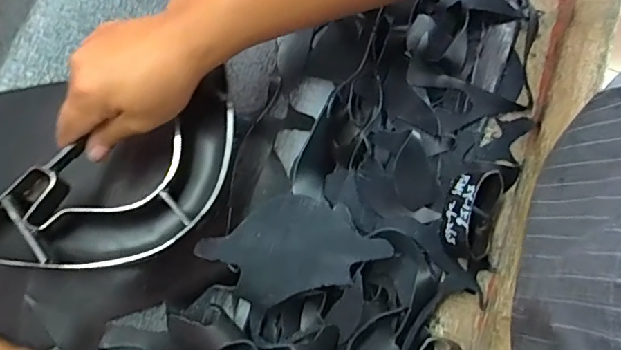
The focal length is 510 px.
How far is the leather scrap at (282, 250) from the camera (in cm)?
41.5
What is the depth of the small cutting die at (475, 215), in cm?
44.7
